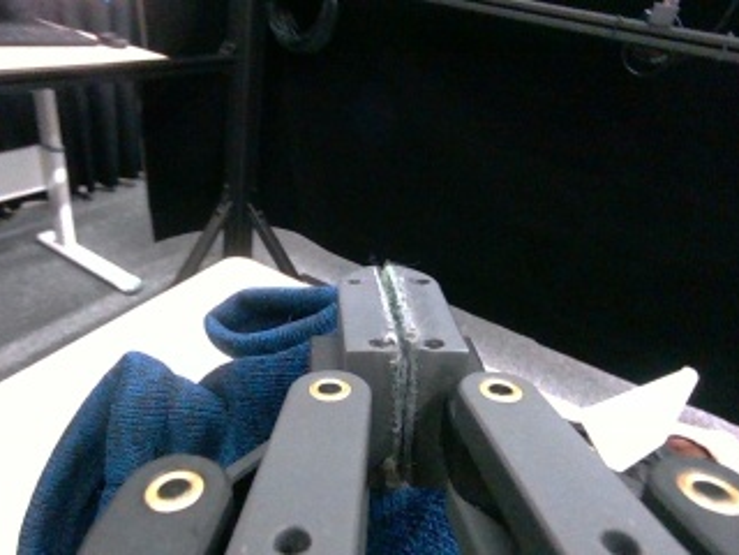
How far does the spot at [603, 202] lie from the point of view of this shot? Tell me briefly.
=> I'd estimate 4.0 ft.
i need the depth for the spot at [160, 52]
Tell me briefly.
=> 4.4 ft or so.
Depth check: which is nearer the camera, the spot at [539, 33] or the spot at [594, 341]? Tell me briefly.
=> The spot at [539, 33] is closer.
How far back from the lens is the spot at [608, 276]? Tell me briefly.
=> About 4.2 ft from the camera.
Compute the depth of the spot at [372, 42] in camera coordinates. Tell me briefly.
=> 4.3 ft or so.
Please report the distance between the lens and the spot at [666, 304]. Tell me briefly.
=> It's 4.1 ft away.
how far between the spot at [594, 341] and the spot at [608, 276]
Tell me briefly.
=> Just about 0.6 ft.
